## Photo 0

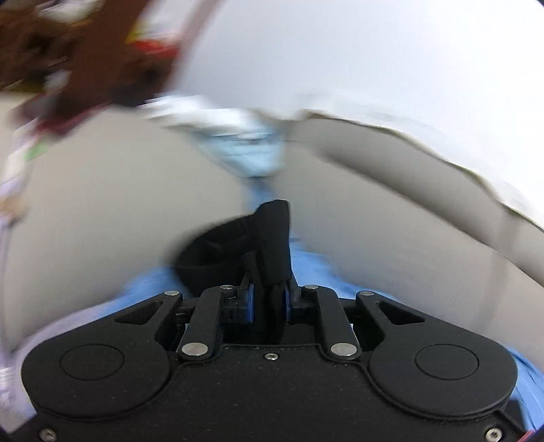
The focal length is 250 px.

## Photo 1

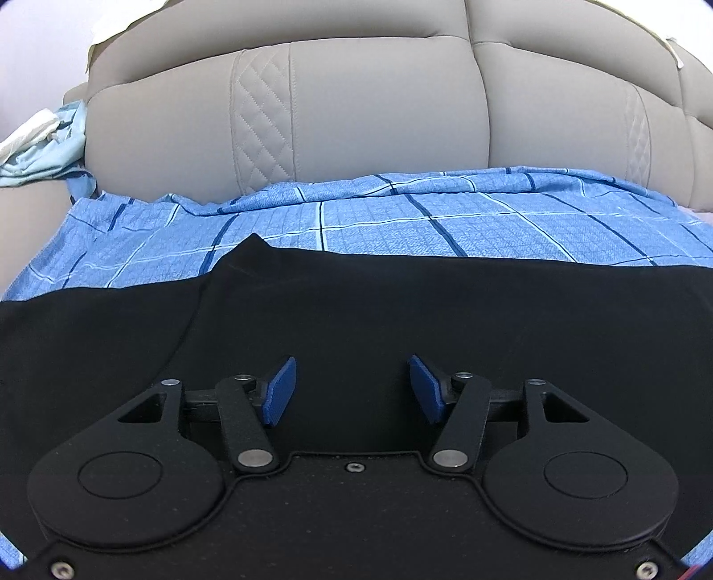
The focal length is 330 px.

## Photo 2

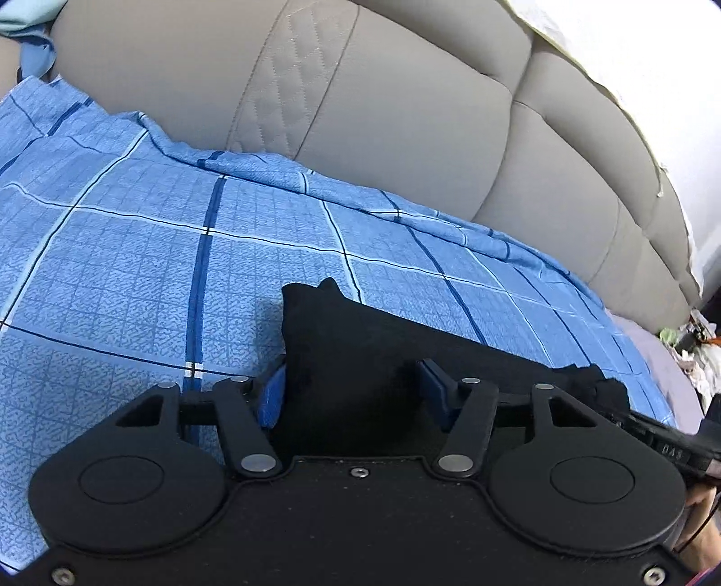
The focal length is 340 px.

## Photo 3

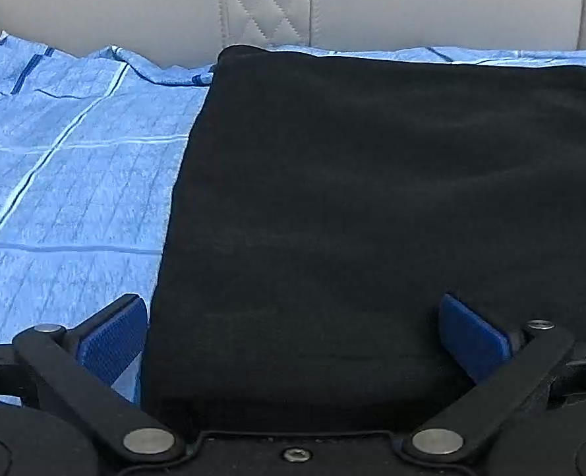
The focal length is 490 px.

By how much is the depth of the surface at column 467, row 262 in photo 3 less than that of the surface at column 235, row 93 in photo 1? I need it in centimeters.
20.5cm.
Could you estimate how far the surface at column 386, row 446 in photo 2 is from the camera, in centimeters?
About 12.8cm.
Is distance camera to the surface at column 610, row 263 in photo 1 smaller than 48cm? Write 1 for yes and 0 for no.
1
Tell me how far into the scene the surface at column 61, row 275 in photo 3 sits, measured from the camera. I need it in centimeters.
About 20.4cm.
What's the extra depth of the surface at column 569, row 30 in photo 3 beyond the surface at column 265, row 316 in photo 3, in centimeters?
About 25.9cm.
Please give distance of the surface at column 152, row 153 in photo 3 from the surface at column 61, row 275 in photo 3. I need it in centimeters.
About 10.8cm.
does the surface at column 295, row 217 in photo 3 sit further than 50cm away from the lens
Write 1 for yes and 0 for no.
0
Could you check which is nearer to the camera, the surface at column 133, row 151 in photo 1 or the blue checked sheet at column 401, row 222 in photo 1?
The blue checked sheet at column 401, row 222 in photo 1.
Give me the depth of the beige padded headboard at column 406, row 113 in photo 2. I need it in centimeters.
About 35.9cm.
